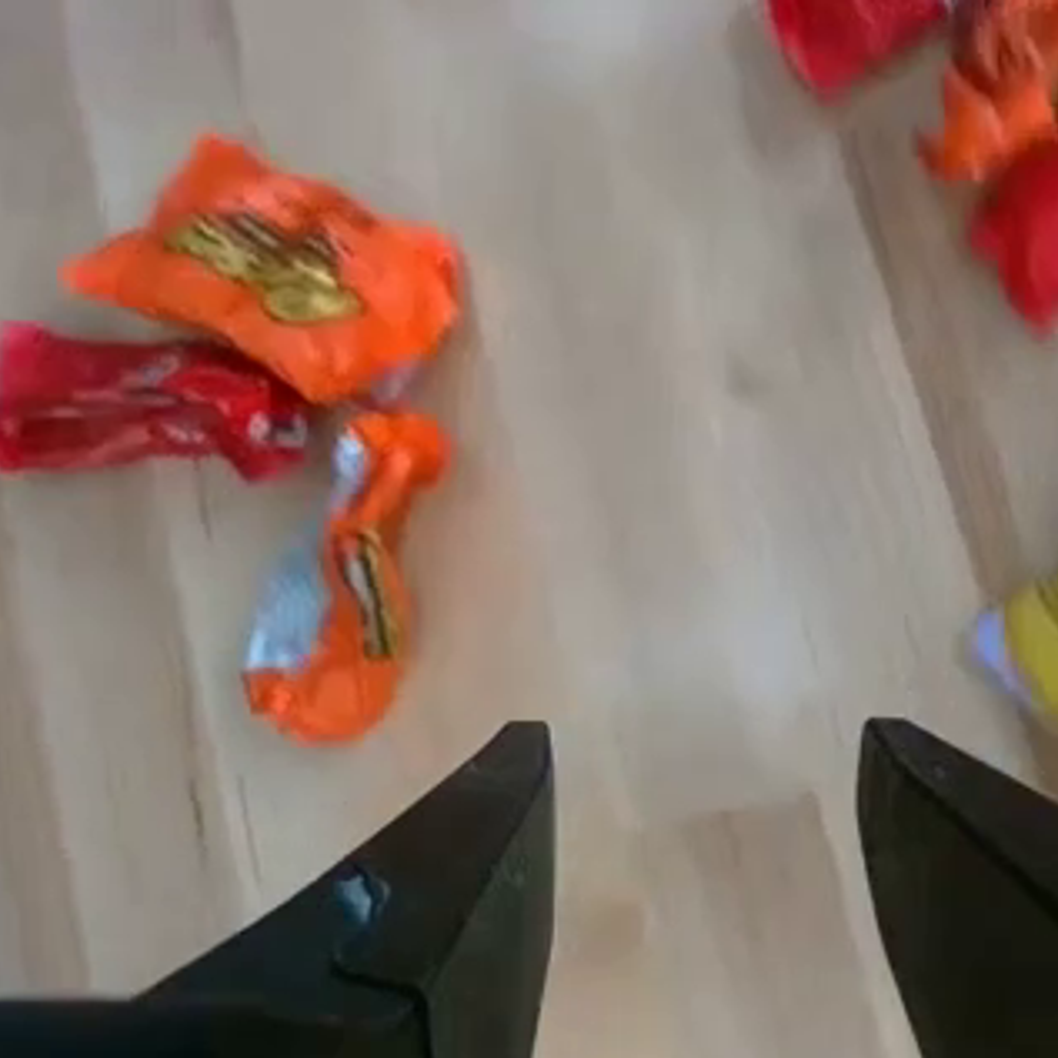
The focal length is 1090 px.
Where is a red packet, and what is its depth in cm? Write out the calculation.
Position in the image: (98, 402)
Edges: (141, 457), (145, 344)
Span in the image = √((145 - 141)² + (457 - 344)²) = 113 px
Actual span ≈ 2.6 cm
Distance from the camera = focal length · actual span / span in the image = 1090 · 2.6 / 113 = 25.1 cm
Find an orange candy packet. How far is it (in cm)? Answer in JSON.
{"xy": [261, 261], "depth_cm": 23.9}
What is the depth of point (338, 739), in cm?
24.3
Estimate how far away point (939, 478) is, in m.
0.226
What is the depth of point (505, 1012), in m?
0.077
